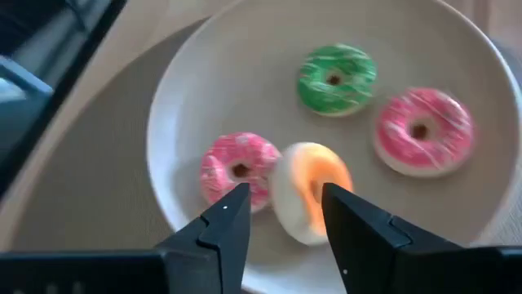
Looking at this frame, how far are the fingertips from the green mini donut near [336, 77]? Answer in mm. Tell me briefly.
Around 98 millimetres, I'd say.
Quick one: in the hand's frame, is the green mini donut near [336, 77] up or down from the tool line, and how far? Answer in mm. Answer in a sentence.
It's 38 millimetres up in the gripper's frame.
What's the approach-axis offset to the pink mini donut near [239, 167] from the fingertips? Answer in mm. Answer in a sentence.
That'd be 47 millimetres.
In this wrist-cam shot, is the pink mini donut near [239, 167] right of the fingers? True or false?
False.
